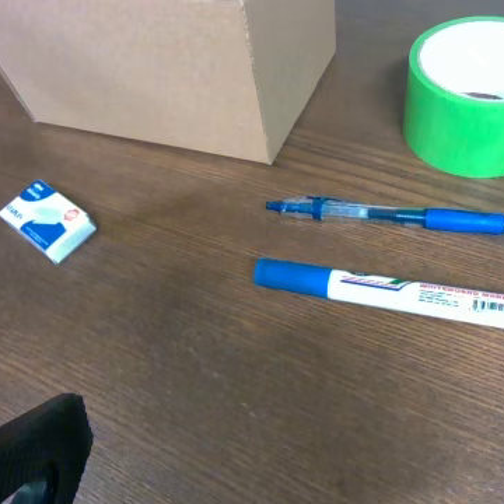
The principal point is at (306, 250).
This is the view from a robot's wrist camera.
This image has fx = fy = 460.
where's the tape roll relative to the fingertips? xyz in inches, axes x forward, y right, z up Answer: (7.7, 4.7, 6.1)
